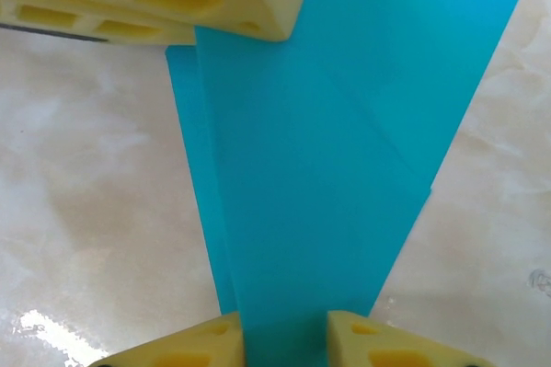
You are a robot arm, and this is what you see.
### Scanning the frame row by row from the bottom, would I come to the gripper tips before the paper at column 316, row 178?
Yes.

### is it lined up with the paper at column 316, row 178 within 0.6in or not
No.

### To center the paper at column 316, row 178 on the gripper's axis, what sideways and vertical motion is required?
0.3in right / 1.2in up.

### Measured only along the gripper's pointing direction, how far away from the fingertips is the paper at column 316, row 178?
1.1in.

